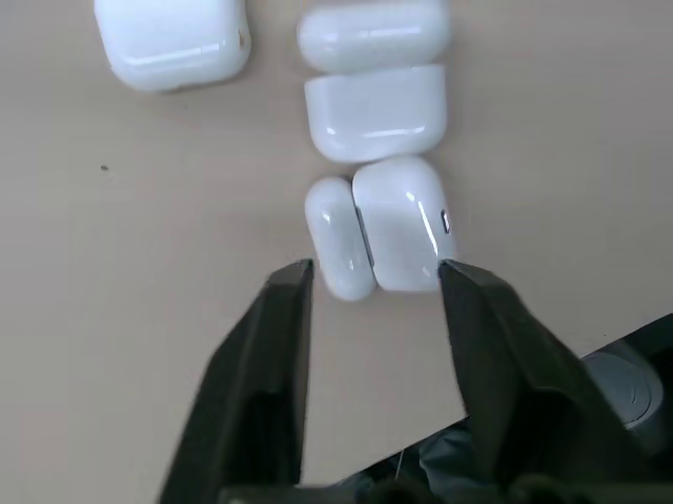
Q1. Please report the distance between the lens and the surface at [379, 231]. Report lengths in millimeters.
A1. 146

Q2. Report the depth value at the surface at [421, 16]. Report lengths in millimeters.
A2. 127

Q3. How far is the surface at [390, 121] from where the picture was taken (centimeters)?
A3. 14.0

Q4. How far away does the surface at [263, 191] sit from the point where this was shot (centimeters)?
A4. 15.8

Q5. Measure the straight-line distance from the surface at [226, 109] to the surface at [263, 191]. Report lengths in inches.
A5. 1.3

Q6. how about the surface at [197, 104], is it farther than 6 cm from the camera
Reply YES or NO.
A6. YES

